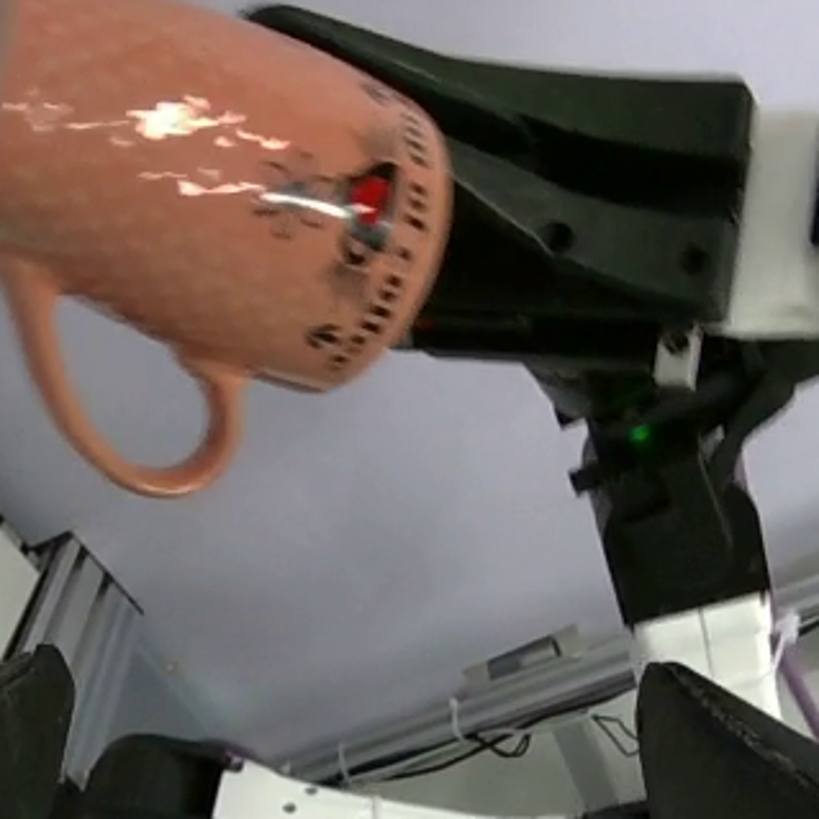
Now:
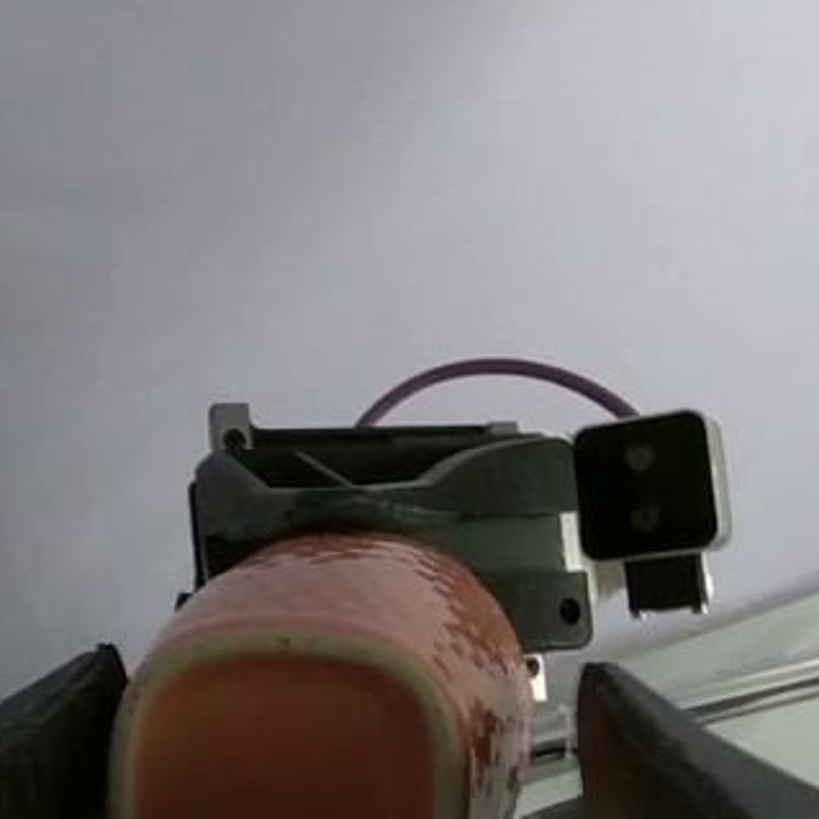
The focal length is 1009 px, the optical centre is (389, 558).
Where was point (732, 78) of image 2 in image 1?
out of view
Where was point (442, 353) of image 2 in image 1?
hidden
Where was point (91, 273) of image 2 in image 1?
hidden
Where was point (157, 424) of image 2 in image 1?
hidden
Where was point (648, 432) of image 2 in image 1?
moved
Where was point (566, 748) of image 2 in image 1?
out of view
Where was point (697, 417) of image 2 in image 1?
moved
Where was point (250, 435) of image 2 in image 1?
moved
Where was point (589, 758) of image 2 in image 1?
on the gripper
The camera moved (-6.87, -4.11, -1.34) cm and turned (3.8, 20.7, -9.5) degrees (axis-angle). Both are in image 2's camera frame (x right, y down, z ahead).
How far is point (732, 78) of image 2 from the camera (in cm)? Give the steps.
Match in image 1: out of view, so can't triangulate
Estimated depth ≈ 59.9 cm
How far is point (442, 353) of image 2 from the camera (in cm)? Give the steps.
Match in image 1: hidden, so can't triangulate
Estimated depth ≈ 66.2 cm
